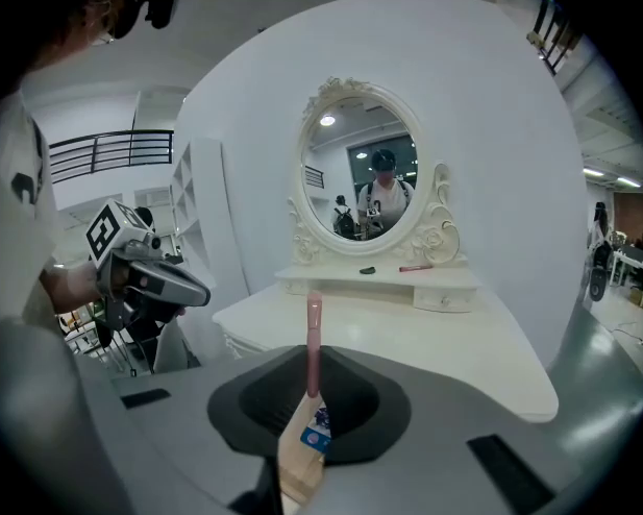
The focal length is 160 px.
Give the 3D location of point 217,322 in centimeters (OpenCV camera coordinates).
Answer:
(-39.9, 24.5, 50.3)

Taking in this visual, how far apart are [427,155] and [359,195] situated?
0.893ft

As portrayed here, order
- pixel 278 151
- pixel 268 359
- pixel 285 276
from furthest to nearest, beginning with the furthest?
pixel 278 151, pixel 285 276, pixel 268 359

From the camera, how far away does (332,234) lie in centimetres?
65.4

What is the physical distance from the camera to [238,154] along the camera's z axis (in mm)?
926

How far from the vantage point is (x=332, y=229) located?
669mm

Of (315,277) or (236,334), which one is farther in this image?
(315,277)

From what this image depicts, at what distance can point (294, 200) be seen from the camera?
681 millimetres

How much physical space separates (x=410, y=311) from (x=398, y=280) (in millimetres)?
96

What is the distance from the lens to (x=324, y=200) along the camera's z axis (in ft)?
2.166

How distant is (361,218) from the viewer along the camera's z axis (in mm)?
596

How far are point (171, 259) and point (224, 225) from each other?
1380 mm

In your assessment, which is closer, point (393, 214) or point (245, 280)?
point (393, 214)

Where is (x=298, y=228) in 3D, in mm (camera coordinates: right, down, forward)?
(-105, -133, 716)

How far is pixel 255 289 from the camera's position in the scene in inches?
46.10

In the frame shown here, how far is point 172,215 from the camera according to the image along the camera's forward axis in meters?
1.422

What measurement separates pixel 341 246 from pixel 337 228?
89mm

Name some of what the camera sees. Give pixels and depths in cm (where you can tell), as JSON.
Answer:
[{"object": "pink stick", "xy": [314, 335], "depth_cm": 10.5}, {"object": "oval mirror", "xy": [367, 184]}, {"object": "drawer", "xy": [443, 299], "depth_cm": 35.5}]
